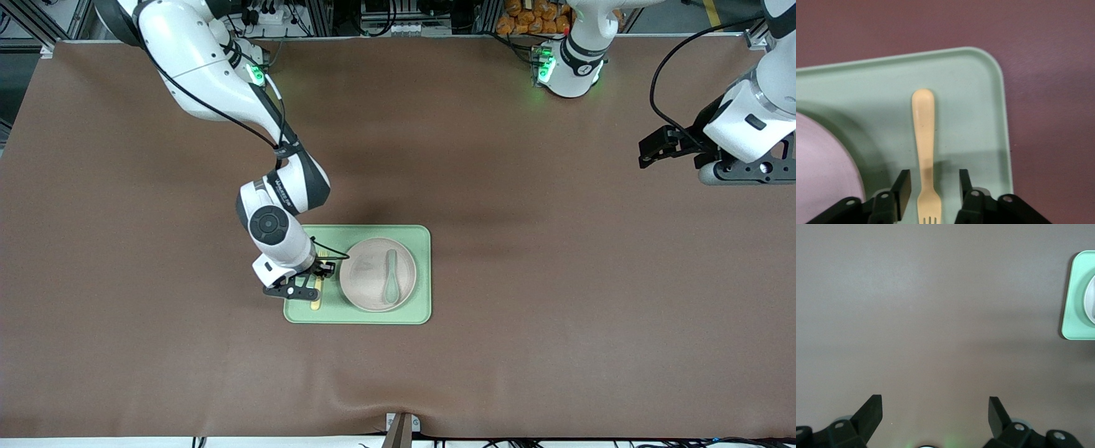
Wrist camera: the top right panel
Give me the depth of the fork seen at (x=924, y=136).
Answer:
Its depth is about 174 millimetres.
Checking: how far is the spot at (x=870, y=56) from my camera right now?
Answer:
About 179 millimetres from the camera.
how far away is the tray seen at (x=969, y=108) from the camera in this shot
Answer:
That's 179 millimetres.
How far away from the viewer does the plate seen at (x=819, y=172) sit?
Answer:
It's 184 millimetres away.
Is the spot at (x=895, y=129) more in the foreground than the spot at (x=984, y=210)? True or false?
Answer:
False.
Depth reading at the spot at (x=1048, y=34)?
Answer:
Its depth is about 175 millimetres.
depth from camera for the spot at (x=902, y=204)
Answer:
It's 127 millimetres away.
